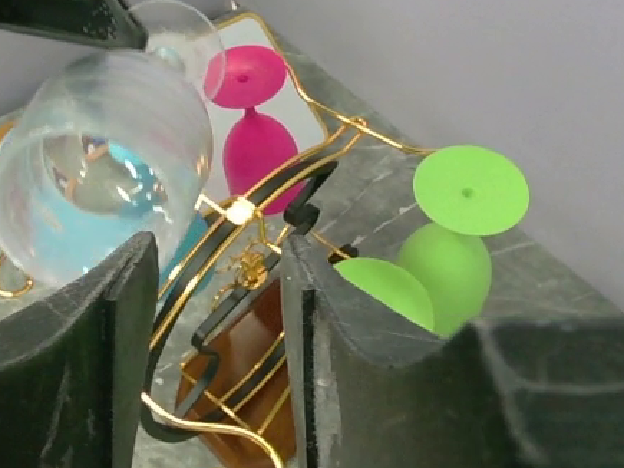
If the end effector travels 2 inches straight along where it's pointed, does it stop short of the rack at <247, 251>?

Yes

